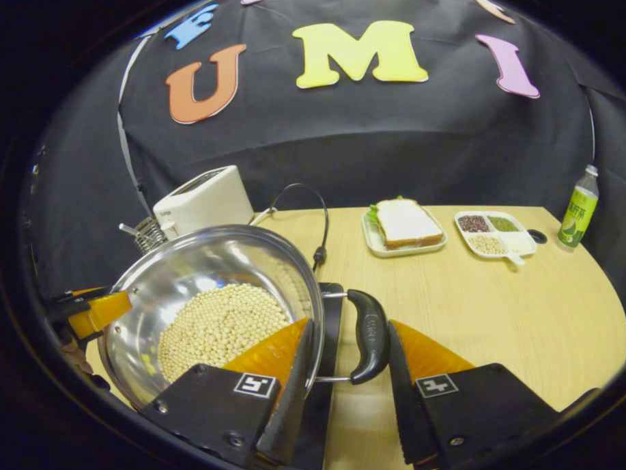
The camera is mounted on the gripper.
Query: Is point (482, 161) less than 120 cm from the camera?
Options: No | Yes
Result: Yes
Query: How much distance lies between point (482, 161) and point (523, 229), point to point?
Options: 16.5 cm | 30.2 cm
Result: 30.2 cm
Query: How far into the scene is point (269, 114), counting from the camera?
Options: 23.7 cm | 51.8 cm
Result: 51.8 cm
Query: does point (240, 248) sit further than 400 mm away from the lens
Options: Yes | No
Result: No
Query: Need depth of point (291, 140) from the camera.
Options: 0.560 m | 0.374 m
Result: 0.560 m
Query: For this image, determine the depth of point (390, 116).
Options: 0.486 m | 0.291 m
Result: 0.486 m
